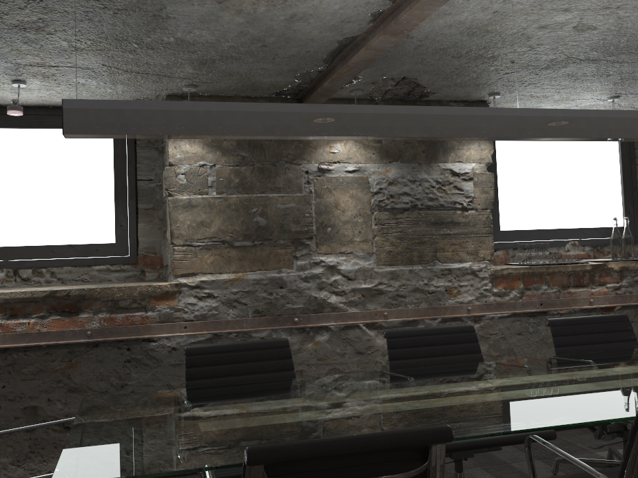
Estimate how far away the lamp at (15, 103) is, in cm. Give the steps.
Opposite edges: (18, 78), (14, 116)
True span ≈ 19.6 cm
Span in the image = √((18 − 14)² + (116 − 78)²) = 38 px
Focal length ≈ 610 px
Depth = focal length × true span / span in the image = 610 × 19.6 / 38 = 314.6 cm
